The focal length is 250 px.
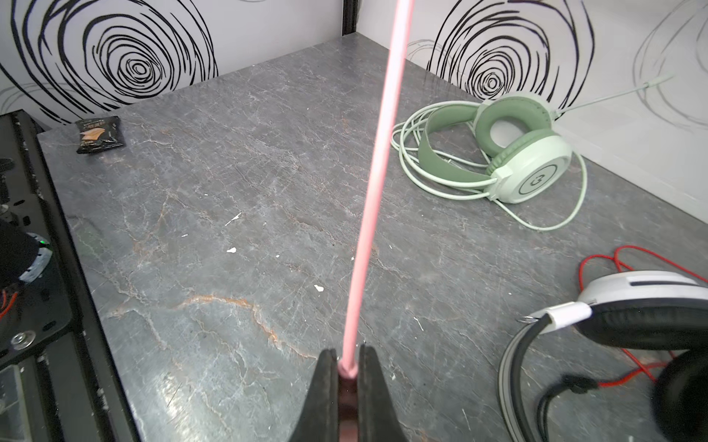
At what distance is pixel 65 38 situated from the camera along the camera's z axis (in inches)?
15.64

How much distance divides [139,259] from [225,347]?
14.9 cm

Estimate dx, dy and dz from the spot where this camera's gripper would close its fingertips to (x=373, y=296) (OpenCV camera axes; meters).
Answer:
(0.033, 0.034, 0.191)

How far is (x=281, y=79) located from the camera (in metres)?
0.53

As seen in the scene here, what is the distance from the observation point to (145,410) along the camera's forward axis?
21.6 cm

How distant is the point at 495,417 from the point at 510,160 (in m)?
0.27

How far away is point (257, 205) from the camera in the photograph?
0.34 meters

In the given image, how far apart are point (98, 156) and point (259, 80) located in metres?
0.30

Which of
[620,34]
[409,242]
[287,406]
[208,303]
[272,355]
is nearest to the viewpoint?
[287,406]

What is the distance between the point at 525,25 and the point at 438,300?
524 millimetres

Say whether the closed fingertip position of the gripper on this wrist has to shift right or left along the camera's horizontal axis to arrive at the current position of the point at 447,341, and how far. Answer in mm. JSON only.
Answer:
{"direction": "right", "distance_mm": 110}

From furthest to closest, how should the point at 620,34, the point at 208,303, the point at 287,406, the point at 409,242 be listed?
the point at 620,34 > the point at 409,242 > the point at 208,303 > the point at 287,406

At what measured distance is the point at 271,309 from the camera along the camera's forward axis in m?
0.27

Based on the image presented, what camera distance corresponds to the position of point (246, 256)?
11.85 inches

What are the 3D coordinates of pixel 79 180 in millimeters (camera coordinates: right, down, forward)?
(-372, -50, 345)

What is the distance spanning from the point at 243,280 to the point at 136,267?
0.405 feet

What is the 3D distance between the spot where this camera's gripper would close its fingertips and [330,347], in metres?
0.18

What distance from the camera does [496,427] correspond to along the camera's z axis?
0.23 meters

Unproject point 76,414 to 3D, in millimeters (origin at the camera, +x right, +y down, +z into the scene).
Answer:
(-229, 157, 210)

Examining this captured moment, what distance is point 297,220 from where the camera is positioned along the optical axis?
0.34 metres

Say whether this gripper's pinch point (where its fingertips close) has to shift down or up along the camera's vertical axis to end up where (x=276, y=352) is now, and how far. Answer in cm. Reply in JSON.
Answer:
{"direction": "down", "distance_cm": 7.5}

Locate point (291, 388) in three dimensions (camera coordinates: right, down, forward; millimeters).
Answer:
(-51, 149, 232)

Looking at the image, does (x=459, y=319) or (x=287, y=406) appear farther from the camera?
(x=459, y=319)

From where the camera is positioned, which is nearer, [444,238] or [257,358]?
[257,358]

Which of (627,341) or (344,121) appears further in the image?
(344,121)

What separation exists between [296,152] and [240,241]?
16.8 centimetres

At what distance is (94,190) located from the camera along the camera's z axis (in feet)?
1.11
